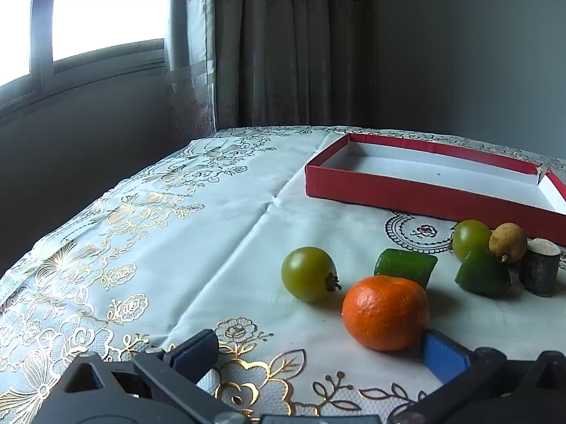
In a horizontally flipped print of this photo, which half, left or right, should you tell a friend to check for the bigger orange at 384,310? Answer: Left.
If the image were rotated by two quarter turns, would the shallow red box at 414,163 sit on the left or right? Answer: Left.
